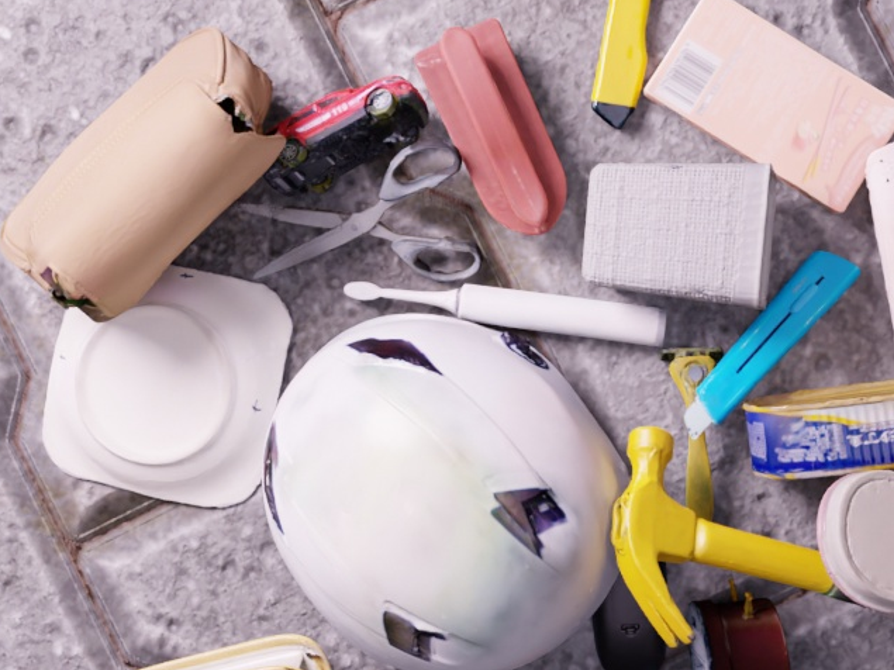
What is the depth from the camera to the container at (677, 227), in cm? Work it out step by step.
Opposite edges: (584, 234), (770, 234)
Real span across the view: about 12.1 cm
Apparent span = 770 - 584 = 186 px
Focal length: about 1290 px
Depth = focal length * real span / apparent span = 1290 * 12.1 / 186 = 83.9 cm
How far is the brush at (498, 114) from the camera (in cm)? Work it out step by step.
Opposite edges: (450, 28), (544, 233)
Real span across the view: about 15.0 cm
Apparent span = sqrt((544 - 450)^2 + (233 - 28)^2) = 226 px
Depth = focal length * real span / apparent span = 1290 * 15.0 / 226 = 85.6 cm
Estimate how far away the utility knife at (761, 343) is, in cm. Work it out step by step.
Opposite edges: (842, 257), (687, 428)
Real span across the view: about 15.4 cm
Apparent span = sqrt((842 - 687)^2 + (428 - 257)^2) = 231 px
Depth = focal length * real span / apparent span = 1290 * 15.4 / 231 = 86.0 cm
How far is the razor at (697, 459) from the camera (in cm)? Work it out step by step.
Opposite edges: (703, 348), (694, 513)
Real span across the view: about 11.2 cm
Apparent span = sqrt((703 - 694)^2 + (513 - 348)^2) = 165 px
Depth = focal length * real span / apparent span = 1290 * 11.2 / 165 = 87.6 cm
